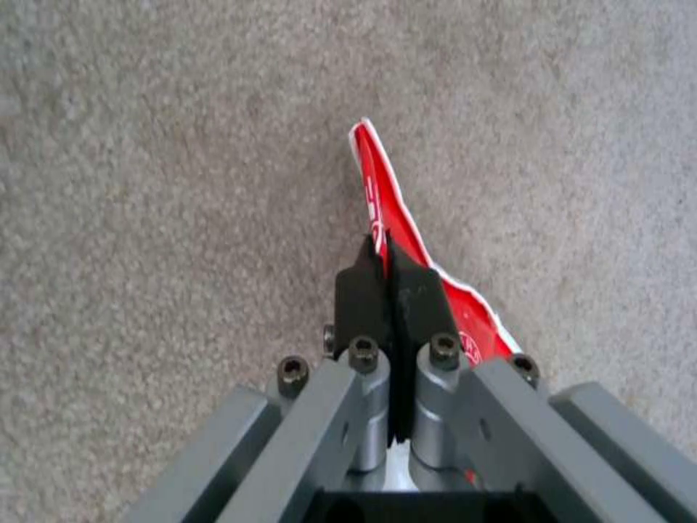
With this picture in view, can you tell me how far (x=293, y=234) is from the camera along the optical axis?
0.16m

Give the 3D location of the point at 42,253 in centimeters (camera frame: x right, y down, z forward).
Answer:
(-10.5, -0.2, 12.0)

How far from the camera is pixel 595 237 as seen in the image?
0.24 m

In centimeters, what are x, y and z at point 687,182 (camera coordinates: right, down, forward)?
(27.8, -4.9, 28.8)

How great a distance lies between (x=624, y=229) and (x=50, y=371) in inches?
13.30

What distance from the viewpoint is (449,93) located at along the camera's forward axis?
0.19 meters

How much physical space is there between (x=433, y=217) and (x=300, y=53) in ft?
0.29

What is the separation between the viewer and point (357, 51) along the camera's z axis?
0.543ft

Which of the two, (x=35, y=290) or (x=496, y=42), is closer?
(x=35, y=290)

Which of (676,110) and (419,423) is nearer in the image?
(419,423)

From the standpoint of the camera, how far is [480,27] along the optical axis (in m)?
0.20

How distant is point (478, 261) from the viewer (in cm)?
20.1

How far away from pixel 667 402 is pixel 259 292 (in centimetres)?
33.6

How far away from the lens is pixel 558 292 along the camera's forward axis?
0.23 meters

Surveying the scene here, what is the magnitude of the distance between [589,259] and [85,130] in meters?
0.29

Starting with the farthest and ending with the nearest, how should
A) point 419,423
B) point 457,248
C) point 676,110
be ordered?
point 676,110 > point 457,248 > point 419,423

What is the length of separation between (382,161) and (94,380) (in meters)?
0.13

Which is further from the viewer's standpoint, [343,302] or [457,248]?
[457,248]

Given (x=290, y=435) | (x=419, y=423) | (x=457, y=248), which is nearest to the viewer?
(x=290, y=435)

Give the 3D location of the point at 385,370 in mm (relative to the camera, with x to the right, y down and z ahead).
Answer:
(10, 21, 93)

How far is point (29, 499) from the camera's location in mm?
121

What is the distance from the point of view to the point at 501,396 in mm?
73

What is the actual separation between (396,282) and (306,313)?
0.06 meters
